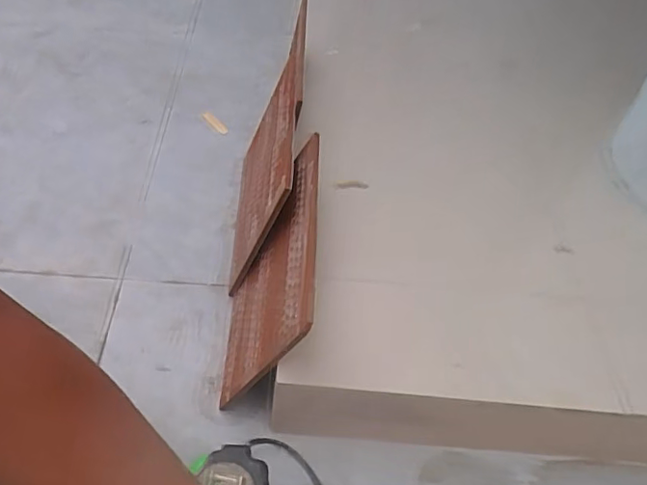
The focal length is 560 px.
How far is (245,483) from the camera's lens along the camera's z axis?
0.461 metres

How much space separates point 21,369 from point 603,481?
0.531m

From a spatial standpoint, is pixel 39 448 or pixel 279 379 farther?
pixel 279 379

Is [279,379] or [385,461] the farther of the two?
[385,461]

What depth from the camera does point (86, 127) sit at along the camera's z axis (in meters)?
0.837

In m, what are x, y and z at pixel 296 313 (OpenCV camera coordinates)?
(-0.025, 0.061, 0.468)

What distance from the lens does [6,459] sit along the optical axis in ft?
0.827

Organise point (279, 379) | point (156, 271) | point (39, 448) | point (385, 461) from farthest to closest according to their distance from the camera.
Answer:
point (156, 271) > point (385, 461) > point (279, 379) > point (39, 448)

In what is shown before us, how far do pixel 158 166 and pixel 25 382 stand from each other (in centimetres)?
58.9

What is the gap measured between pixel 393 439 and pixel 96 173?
0.540m

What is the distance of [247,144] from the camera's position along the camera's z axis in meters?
0.852

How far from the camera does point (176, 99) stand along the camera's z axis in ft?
2.966

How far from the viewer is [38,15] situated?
41.23 inches

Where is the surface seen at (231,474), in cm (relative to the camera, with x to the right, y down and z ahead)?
(-8.1, 20.2, 46.6)

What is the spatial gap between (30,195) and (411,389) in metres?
0.565

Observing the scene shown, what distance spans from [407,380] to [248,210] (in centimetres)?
26.8

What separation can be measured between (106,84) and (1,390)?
76.8 centimetres

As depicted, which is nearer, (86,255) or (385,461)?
(385,461)

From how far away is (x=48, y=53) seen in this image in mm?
959

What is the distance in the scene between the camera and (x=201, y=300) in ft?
2.101

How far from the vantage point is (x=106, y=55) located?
959mm

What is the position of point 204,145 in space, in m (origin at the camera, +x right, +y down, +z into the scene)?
(-0.185, -0.147, 0.850)

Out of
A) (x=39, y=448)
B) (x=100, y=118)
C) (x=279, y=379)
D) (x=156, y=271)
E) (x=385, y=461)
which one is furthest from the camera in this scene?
(x=100, y=118)
